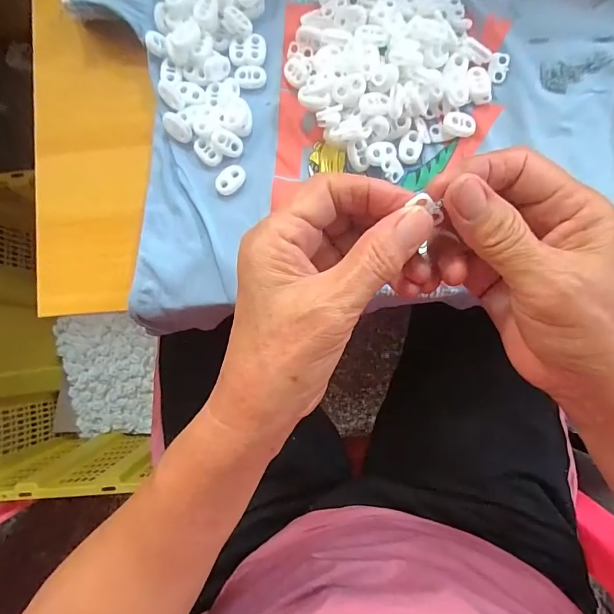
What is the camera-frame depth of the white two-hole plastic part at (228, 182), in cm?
28.7
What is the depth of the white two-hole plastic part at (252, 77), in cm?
29.0
